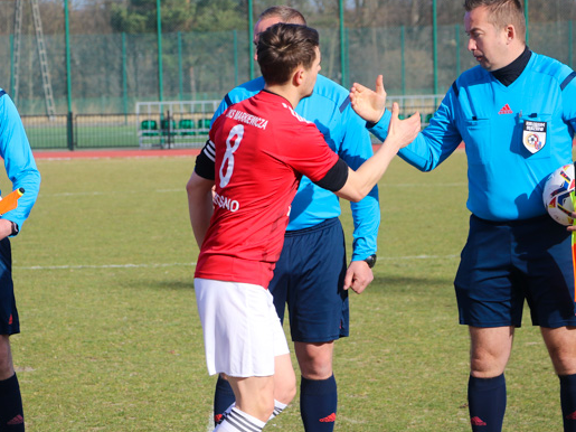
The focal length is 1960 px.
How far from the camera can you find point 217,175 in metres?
7.53

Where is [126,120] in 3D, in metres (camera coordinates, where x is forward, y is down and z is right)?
(67.81, -3.30, -5.56)

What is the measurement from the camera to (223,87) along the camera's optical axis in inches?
2894

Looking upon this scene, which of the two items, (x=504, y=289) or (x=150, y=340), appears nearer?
(x=504, y=289)

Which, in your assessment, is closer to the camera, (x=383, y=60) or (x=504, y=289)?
(x=504, y=289)

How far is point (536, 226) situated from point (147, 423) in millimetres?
3479

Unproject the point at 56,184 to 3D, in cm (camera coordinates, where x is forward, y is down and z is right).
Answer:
(4071, -66, -480)

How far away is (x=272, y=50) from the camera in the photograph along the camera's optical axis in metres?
7.34

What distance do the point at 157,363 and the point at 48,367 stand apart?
0.76 metres

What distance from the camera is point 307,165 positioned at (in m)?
7.37

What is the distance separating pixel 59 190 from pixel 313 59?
30823mm

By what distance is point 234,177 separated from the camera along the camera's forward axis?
7.41m

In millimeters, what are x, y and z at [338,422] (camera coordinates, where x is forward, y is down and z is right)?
(11187, 1178, 287)

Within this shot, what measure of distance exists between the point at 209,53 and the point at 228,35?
0.98 meters

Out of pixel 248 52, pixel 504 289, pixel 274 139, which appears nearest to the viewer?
pixel 274 139

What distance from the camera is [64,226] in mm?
27989

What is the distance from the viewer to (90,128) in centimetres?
6581

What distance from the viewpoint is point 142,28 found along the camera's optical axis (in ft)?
249

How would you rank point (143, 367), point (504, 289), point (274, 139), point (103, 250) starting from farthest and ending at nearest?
point (103, 250) > point (143, 367) > point (504, 289) > point (274, 139)

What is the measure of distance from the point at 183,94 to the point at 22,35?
6401mm

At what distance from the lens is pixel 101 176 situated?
145 ft

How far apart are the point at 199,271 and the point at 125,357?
667 cm

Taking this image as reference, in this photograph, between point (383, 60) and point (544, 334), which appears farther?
point (383, 60)
